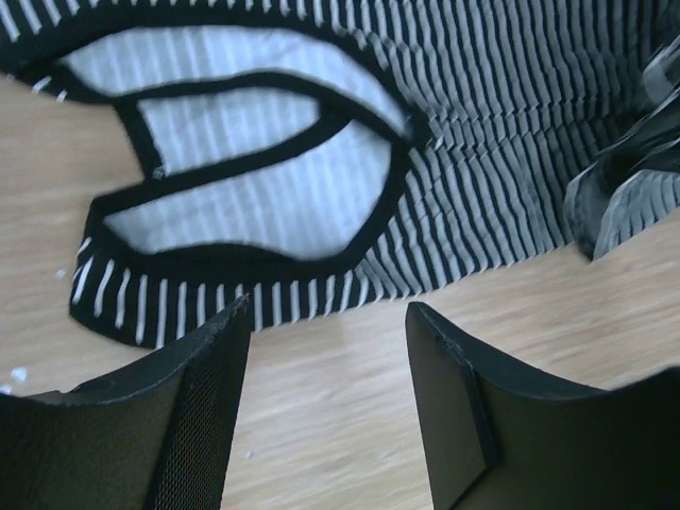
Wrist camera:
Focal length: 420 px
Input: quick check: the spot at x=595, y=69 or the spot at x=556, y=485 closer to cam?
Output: spot at x=556, y=485
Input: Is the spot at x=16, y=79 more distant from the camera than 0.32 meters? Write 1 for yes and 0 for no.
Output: 0
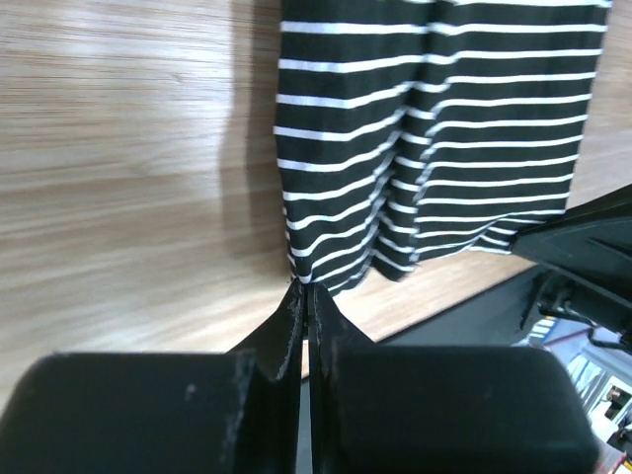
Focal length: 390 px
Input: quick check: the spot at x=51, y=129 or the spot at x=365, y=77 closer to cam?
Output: spot at x=51, y=129
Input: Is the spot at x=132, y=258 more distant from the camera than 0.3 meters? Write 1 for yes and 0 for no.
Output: 0
